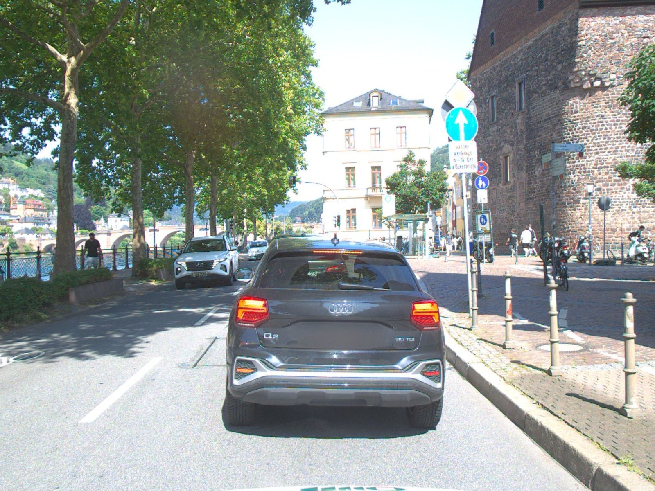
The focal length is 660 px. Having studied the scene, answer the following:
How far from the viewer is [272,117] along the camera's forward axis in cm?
3309

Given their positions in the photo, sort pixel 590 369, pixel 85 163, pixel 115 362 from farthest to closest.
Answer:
pixel 85 163
pixel 115 362
pixel 590 369

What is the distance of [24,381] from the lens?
7.59 m

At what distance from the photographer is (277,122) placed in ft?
121

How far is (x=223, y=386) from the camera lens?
486cm

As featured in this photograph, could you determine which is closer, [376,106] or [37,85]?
[37,85]

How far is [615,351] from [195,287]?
658 inches

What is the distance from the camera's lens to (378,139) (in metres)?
69.1

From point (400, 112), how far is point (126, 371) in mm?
63161

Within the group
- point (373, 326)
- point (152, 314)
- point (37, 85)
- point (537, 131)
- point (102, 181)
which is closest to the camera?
point (373, 326)

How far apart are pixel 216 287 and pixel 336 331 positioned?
56.7 ft

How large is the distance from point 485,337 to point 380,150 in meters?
60.9

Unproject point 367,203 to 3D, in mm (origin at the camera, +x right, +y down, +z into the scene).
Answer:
(4191, -4133, 68867)

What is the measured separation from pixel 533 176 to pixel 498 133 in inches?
268

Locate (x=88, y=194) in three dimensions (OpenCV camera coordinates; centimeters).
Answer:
(-1385, -284, 3809)

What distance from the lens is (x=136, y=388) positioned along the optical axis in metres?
6.76

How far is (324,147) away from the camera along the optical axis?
69.4 metres

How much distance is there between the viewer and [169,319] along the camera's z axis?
41.7 ft

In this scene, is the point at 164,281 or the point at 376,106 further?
the point at 376,106

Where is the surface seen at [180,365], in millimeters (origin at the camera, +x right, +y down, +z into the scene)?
(-1779, 1385, 7983)

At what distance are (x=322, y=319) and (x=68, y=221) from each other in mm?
15592

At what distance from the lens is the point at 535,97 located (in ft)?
146

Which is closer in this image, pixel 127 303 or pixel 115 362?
pixel 115 362
